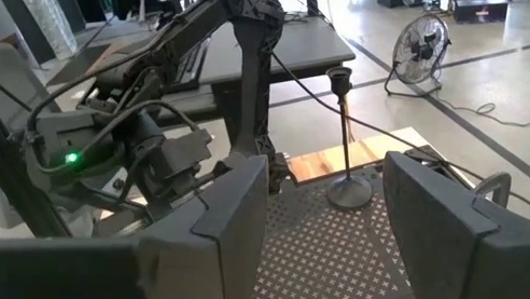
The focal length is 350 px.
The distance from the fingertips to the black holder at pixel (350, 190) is 427 millimeters.
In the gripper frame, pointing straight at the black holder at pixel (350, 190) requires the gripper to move down.
